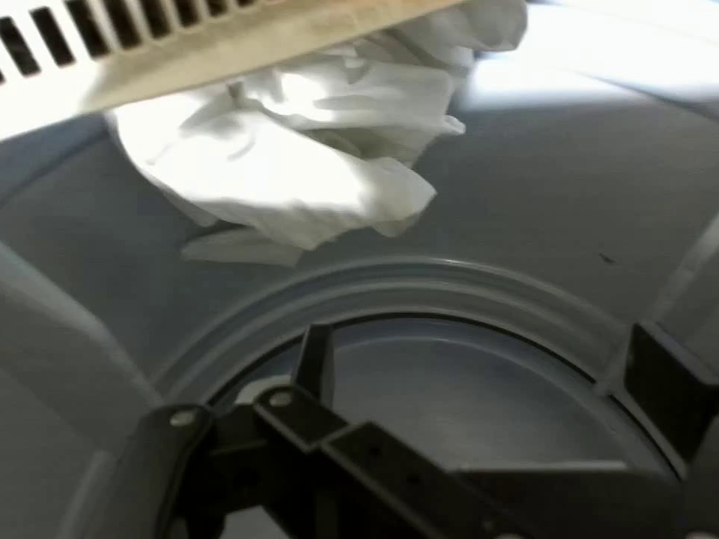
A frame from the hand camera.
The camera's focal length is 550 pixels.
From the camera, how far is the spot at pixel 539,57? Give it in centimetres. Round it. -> The depth is 39 cm.
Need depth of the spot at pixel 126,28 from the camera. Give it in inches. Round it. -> 6 in.
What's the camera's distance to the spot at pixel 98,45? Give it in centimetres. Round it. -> 15 cm or so.
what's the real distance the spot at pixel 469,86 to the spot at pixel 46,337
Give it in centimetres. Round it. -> It's about 35 cm.
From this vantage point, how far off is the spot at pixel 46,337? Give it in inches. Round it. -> I'd say 14 in.
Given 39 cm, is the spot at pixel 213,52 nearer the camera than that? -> Yes.
